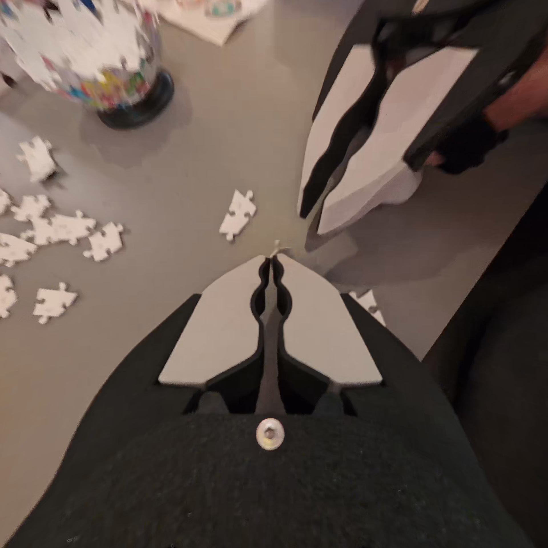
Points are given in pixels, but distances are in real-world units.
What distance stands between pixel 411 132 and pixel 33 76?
31.1cm

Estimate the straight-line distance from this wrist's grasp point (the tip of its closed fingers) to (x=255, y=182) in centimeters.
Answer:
9.8

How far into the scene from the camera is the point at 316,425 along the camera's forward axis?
0.165 ft

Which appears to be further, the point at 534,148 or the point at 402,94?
the point at 534,148

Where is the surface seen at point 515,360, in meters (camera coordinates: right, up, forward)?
(0.140, -0.050, 0.134)

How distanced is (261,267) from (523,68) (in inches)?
4.77

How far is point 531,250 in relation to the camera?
6.21 inches

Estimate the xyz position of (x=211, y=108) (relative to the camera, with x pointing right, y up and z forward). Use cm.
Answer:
(-6.4, 17.0, 23.7)

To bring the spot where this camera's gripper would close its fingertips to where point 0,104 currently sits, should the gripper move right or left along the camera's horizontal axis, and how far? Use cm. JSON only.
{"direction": "left", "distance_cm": 34.0}

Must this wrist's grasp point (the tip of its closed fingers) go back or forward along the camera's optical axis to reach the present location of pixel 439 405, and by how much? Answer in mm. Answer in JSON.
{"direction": "back", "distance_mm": 85}

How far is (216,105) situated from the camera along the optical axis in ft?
0.78

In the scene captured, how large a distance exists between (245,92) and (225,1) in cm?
14.8

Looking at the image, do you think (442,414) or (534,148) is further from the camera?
(534,148)

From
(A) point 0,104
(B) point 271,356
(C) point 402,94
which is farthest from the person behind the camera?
(A) point 0,104

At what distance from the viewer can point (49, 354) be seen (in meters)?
0.19

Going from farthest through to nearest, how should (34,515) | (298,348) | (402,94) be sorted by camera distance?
(402,94), (298,348), (34,515)

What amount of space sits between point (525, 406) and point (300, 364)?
5.81 inches

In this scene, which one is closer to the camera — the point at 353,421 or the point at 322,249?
the point at 353,421

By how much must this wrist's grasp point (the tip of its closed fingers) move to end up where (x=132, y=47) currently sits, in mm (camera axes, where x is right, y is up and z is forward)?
(-152, 235, 105)

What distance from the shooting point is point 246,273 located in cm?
10.8

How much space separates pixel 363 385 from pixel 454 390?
0.15 m

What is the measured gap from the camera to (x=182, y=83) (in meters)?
0.25

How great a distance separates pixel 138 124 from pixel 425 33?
25.7 centimetres

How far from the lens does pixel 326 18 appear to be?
0.806 feet

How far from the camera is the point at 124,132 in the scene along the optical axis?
0.806 feet

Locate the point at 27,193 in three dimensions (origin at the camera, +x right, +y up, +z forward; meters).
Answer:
(-0.260, 0.085, 0.243)

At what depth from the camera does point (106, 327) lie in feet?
0.63
